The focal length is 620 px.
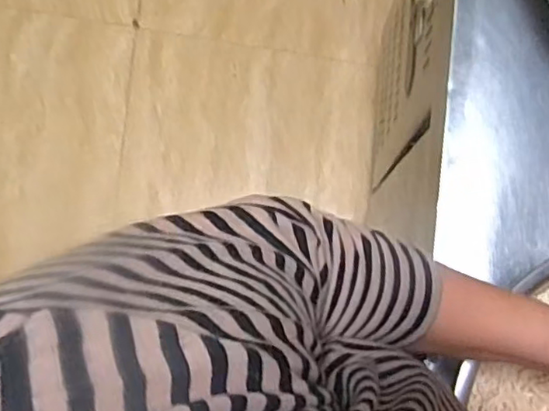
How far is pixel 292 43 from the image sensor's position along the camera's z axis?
146.5 cm

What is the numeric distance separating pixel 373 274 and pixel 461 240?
0.27 m

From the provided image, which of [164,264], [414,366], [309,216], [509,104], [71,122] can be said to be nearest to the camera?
[164,264]

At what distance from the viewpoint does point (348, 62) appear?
4.771 feet

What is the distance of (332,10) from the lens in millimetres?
1481

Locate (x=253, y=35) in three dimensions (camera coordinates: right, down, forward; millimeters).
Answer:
(-31, -372, 1471)

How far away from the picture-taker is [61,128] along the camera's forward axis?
143.5 cm

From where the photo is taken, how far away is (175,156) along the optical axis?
1417 mm

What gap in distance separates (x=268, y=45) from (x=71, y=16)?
16.35 inches

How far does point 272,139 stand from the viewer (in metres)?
1.42

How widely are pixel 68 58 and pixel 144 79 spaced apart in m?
0.16

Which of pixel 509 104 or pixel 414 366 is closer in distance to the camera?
pixel 414 366

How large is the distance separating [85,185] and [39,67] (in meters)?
0.27

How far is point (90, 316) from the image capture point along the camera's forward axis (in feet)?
0.60

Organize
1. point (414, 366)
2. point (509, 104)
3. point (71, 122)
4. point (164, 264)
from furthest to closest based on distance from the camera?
point (71, 122), point (509, 104), point (414, 366), point (164, 264)

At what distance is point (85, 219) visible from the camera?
1.40 meters

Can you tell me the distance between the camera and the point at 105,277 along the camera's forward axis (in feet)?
0.72

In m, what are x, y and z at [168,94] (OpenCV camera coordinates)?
(-0.212, -0.230, 1.432)

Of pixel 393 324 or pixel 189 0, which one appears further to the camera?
pixel 189 0

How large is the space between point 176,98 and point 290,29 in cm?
30.0

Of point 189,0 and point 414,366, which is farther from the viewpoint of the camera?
point 189,0

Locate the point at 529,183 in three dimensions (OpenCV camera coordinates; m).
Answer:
(0.262, -0.023, 0.600)

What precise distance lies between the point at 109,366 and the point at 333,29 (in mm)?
1391
